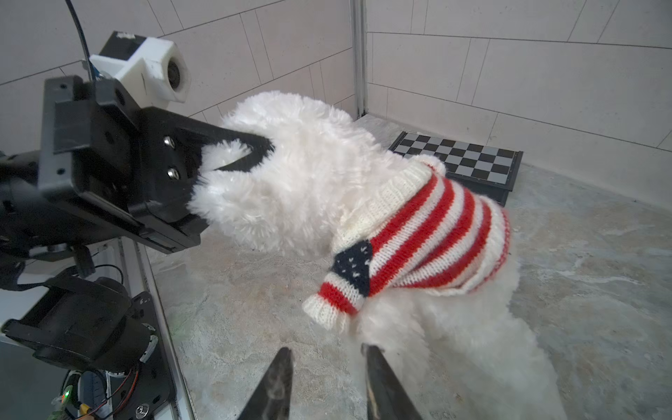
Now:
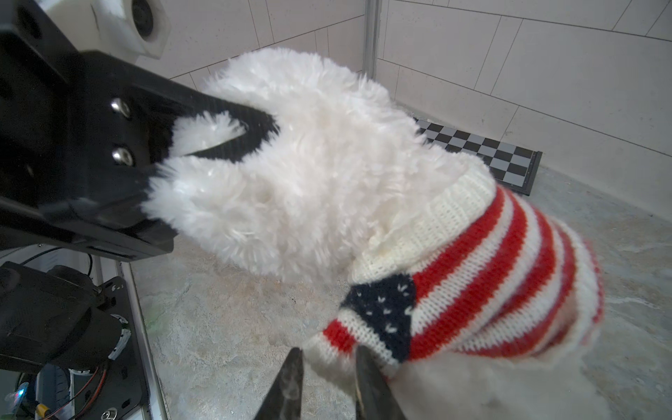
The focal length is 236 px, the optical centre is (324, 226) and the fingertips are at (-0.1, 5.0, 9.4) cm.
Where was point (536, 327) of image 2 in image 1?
[452, 266]
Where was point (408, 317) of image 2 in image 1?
[367, 266]
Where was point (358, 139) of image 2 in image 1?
[328, 151]
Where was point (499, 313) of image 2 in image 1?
[426, 258]
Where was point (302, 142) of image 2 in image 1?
[290, 156]
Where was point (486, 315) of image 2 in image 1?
[416, 259]
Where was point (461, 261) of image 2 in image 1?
[401, 227]
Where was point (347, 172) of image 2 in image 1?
[321, 173]
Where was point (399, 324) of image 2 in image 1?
[361, 270]
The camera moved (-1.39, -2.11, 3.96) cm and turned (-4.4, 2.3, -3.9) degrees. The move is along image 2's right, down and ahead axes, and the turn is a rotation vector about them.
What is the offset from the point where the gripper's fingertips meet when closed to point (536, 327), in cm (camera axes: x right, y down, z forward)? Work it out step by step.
Same point in image 1: (452, 266)
Lens distortion: small
With the camera's turn undone = (452, 266) rotated by (4.4, -2.3, 3.9) degrees = (436, 255)
Shift in x = 436 - 536 = -100 px
Pixels from centre = 436 - 324 = 112 px
Depth = (focal length · move right - pixels from centre · move ahead) / shift = (236 · (-1.39) - 112 · 3.96) / (-100) = (-328.04 - 443.52) / (-100) = -771.56 / (-100) = 7.7 cm
Right of the camera ≈ 7.0 cm
Down from the camera ≈ 3.1 cm
From the fingertips = (right, down, depth) - fingertips = (7.0, 3.1, 7.7) - (-0.1, 5.0, 9.4) = (7.1, -1.9, -1.7) cm
Is that point where the fingertips would close? no
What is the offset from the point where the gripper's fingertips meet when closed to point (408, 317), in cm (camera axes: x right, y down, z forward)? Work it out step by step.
Same point in image 1: (367, 266)
Lens distortion: small
With the camera's turn undone = (367, 266) rotated by (4.4, -2.3, 3.9) degrees = (355, 250)
Shift in y = 250 - 317 = -67 px
Pixels from centre = 250 - 226 = 24 px
Depth = (focal length · move down - pixels from centre · move ahead) / shift = (236 · (-2.11) - 24 · 3.96) / (-67) = (-497.96 - 95.04) / (-67) = -593 / (-67) = 8.9 cm
Right of the camera ≈ 3.2 cm
Down from the camera ≈ 3.2 cm
From the fingertips = (right, down, depth) - fingertips = (3.2, 3.2, 8.9) - (-0.1, 5.0, 9.4) = (3.3, -1.8, -0.5) cm
Is that point where the fingertips would close? no
